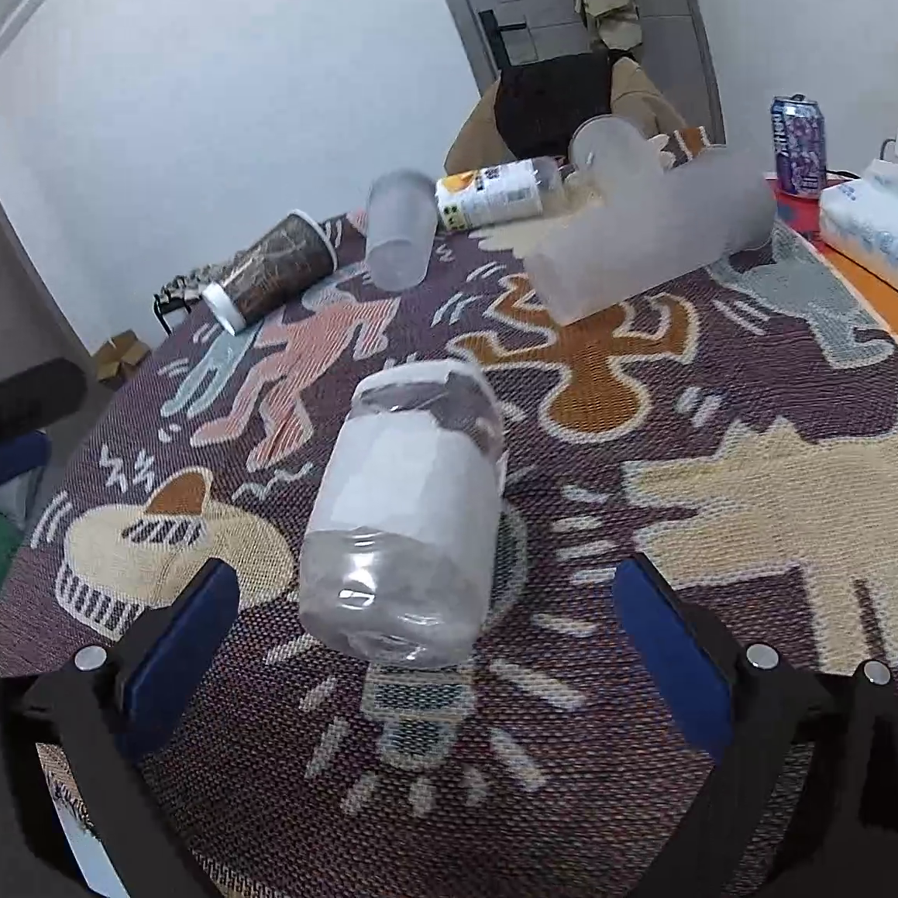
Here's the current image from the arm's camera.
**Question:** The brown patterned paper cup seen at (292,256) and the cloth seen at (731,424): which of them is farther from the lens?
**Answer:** The brown patterned paper cup

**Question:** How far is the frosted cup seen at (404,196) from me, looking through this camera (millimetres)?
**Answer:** 452 mm

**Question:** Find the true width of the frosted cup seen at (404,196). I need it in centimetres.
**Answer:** 6.7 cm

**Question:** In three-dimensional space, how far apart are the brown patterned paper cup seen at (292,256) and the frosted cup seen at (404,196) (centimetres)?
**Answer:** 13.3 cm

